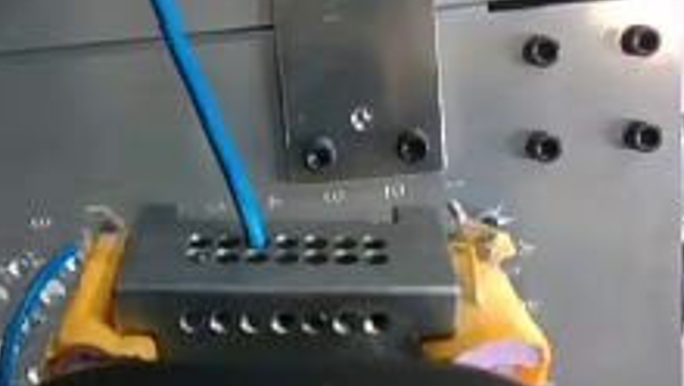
Q1. Is the point at column 467, row 200 less than 130 mm from the camera?
A1. no

Q2. Is the point at column 598, row 178 less than 130 mm from the camera?
A2. no

Q3. Is the point at column 321, row 200 less than 200 mm from the camera?
A3. no

Q4. Is the point at column 418, row 381 less than 50 mm from the camera?
A4. no

Q5. Is the point at column 511, row 231 less than 700 mm from the camera?
A5. yes

